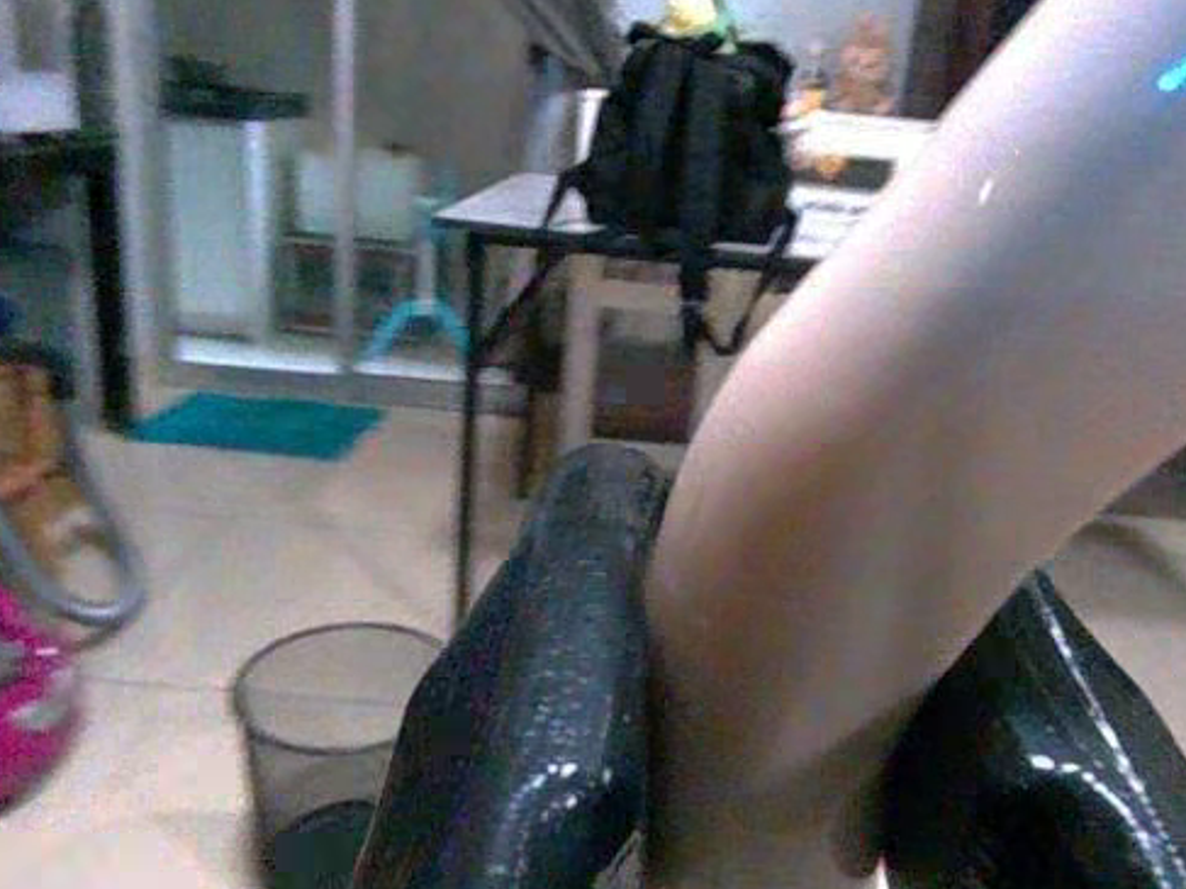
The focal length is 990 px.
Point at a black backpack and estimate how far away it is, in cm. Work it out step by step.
Pixel: (690, 113)
Edge pixels: (594, 131), (792, 227)
Span in the image = √((792 - 594)² + (227 - 131)²) = 220 px
Real span ≈ 26.6 cm
Distance = focal length · real span / span in the image = 990 · 26.6 / 220 = 119.7 cm
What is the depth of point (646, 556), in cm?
6.7
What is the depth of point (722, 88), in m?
1.086
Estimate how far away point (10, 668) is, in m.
1.053
